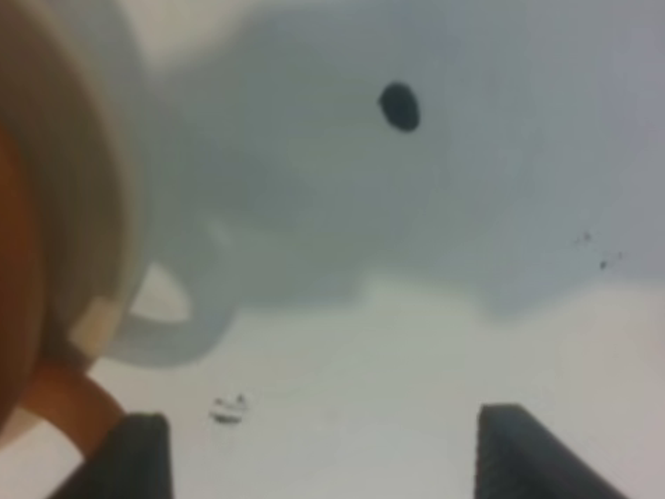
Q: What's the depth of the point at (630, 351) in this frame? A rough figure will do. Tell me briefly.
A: About 18 centimetres from the camera.
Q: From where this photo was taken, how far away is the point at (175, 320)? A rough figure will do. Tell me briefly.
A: Depth: 16 centimetres.
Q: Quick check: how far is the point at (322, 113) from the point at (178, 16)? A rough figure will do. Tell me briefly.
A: Somewhere around 3 centimetres.
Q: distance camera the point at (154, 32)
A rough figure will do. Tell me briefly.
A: Close to 14 centimetres.
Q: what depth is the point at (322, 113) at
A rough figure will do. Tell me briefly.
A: Depth: 15 centimetres.
